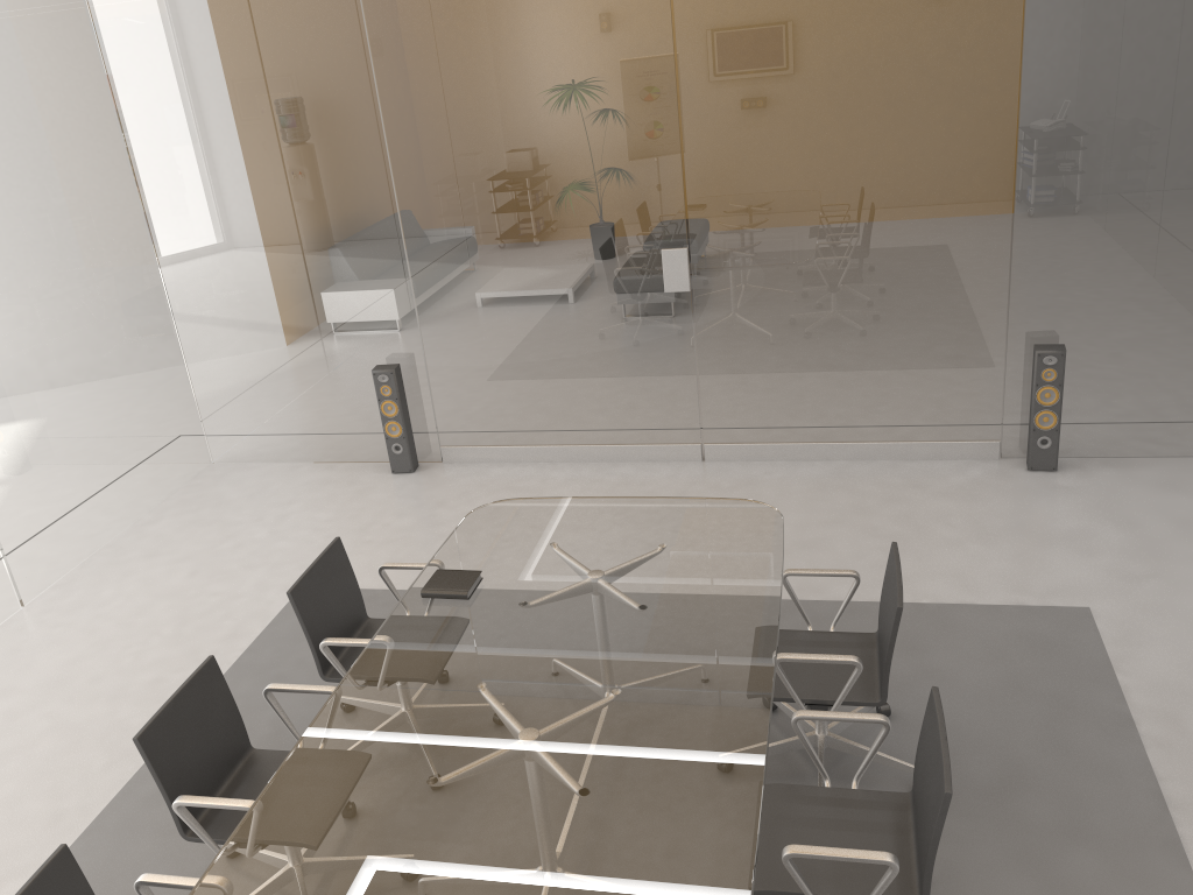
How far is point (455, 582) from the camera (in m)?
3.77
